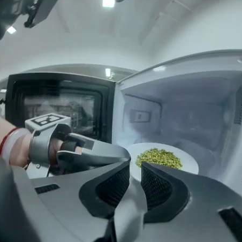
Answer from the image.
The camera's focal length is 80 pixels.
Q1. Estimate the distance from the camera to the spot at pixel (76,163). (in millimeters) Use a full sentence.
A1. The spot at pixel (76,163) has a depth from the camera of 99 mm.

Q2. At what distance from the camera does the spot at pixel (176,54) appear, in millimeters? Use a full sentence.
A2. The distance from the camera to the spot at pixel (176,54) is 1111 mm.

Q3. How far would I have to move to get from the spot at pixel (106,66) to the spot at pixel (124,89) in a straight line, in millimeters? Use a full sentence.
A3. The distance separating the spot at pixel (106,66) and the spot at pixel (124,89) is roughly 2338 mm.

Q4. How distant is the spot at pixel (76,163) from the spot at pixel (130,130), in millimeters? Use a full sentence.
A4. Measured in 3D, the distance from the spot at pixel (130,130) to the spot at pixel (76,163) is 245 mm.

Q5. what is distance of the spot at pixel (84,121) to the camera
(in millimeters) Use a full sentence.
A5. In this image, the depth of the spot at pixel (84,121) is roughly 246 mm.

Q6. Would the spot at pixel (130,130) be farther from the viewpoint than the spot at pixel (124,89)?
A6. Yes

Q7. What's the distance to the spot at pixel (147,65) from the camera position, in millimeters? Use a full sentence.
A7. The range from the camera to the spot at pixel (147,65) is 2098 mm.

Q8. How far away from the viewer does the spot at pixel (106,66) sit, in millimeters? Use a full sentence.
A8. From the viewpoint of this photo, the spot at pixel (106,66) is 2043 mm away.

